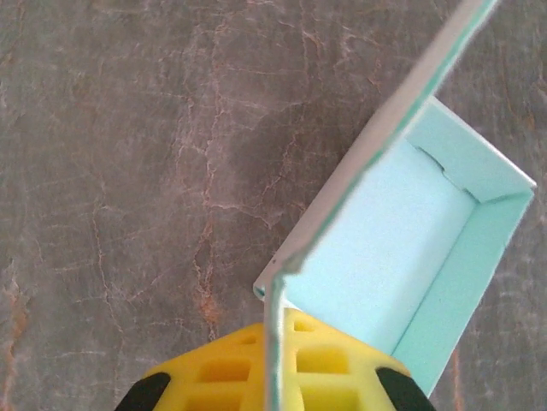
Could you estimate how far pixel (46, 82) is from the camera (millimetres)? 197 millimetres
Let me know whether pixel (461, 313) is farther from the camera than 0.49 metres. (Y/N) N
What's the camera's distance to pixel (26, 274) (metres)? 0.181 metres
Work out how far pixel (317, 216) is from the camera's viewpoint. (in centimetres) 21.3 centimetres
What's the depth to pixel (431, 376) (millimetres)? 189 millimetres
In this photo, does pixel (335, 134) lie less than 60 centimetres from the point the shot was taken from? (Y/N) Y
